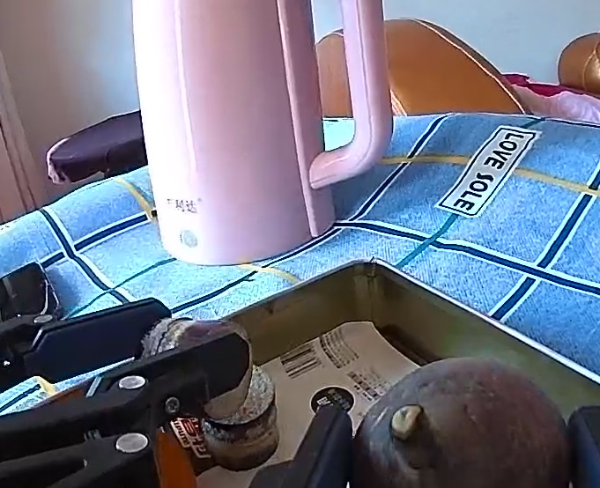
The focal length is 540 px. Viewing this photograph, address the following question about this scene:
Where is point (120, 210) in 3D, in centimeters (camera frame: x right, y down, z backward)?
(-15.8, -3.0, -45.3)

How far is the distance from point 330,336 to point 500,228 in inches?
5.38

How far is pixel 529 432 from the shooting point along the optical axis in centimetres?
9.1

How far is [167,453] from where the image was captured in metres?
0.18

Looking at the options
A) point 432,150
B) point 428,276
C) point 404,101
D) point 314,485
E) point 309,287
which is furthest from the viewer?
point 404,101

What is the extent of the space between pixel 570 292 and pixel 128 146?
5.444 ft

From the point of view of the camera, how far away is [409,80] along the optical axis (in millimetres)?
1087

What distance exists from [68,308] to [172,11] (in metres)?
0.21

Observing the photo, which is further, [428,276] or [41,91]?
[41,91]

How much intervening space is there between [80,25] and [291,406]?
2237 millimetres

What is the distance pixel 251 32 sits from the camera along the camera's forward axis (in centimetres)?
32.2

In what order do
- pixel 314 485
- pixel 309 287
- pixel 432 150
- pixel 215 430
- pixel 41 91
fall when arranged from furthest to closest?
pixel 41 91, pixel 432 150, pixel 309 287, pixel 215 430, pixel 314 485

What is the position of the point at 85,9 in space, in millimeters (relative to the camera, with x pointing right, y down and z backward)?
(-951, -950, -1983)

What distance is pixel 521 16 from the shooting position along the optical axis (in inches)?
84.64

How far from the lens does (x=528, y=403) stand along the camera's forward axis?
0.10m

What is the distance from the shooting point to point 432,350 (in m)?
0.22

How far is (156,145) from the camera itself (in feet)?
1.22

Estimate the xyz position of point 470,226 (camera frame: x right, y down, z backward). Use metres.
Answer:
(0.108, -0.011, -0.335)

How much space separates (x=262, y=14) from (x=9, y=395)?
10.43 inches

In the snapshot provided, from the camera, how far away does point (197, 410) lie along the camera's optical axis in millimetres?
146

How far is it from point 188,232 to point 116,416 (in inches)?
10.49

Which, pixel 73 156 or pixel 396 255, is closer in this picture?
pixel 396 255

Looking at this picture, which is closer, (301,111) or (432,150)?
(301,111)
